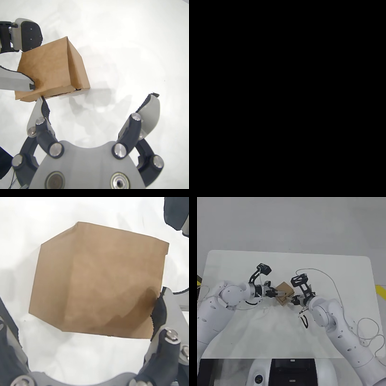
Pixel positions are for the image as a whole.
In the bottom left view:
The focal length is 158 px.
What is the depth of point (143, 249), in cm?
11.8
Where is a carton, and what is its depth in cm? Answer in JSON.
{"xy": [99, 280], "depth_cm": 10.8}
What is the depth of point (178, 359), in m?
0.072
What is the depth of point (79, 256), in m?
0.106
